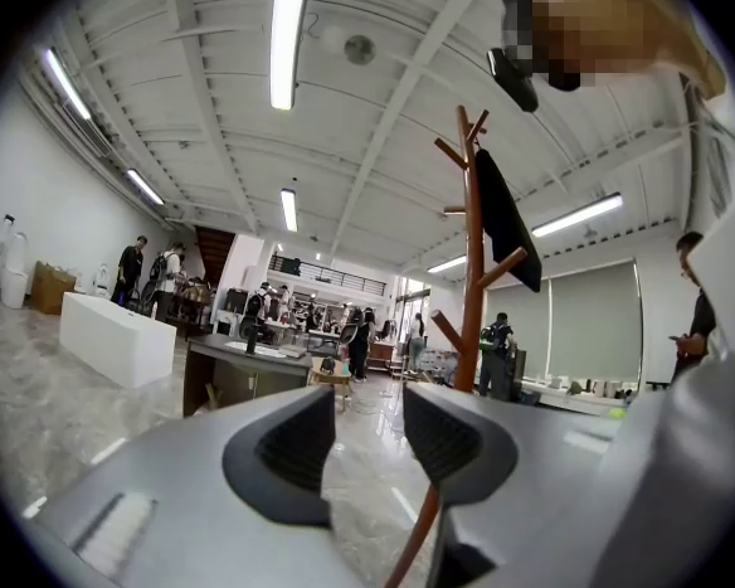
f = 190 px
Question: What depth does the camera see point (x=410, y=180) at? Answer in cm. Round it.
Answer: 206 cm

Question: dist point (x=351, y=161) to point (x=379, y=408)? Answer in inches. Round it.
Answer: 121 in

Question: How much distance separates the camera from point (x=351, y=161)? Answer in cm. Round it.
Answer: 193 cm

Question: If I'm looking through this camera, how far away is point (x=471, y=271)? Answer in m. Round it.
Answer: 0.30 m

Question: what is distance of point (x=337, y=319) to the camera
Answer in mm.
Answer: 4542 mm

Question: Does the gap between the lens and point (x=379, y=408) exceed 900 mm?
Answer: Yes

